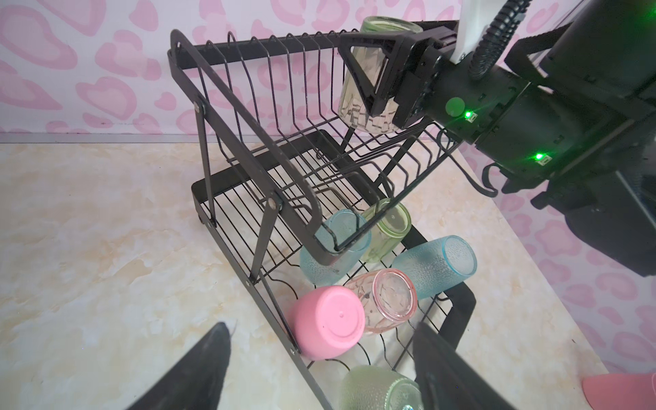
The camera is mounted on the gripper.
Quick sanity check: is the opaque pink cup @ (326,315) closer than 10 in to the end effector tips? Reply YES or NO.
YES
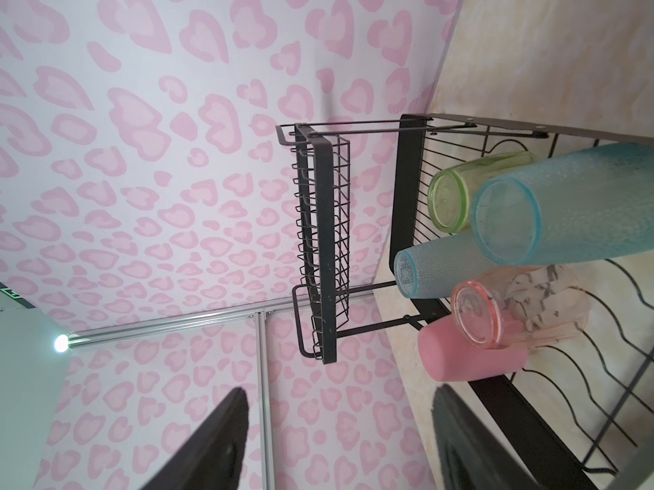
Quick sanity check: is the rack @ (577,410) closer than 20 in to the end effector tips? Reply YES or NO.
YES
